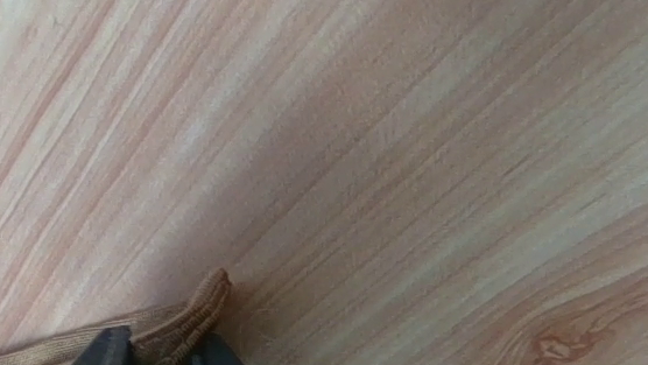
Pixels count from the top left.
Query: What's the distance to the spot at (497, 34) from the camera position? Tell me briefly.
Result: Relative to the camera, the spot at (497, 34) sits at a depth of 0.118 meters.
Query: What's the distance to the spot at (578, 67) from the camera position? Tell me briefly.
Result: Relative to the camera, the spot at (578, 67) sits at a depth of 0.115 meters.
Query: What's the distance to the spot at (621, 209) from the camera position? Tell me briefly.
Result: Relative to the camera, the spot at (621, 209) sits at a depth of 0.116 meters.
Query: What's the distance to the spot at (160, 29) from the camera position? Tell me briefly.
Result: Relative to the camera, the spot at (160, 29) sits at a depth of 0.139 meters.
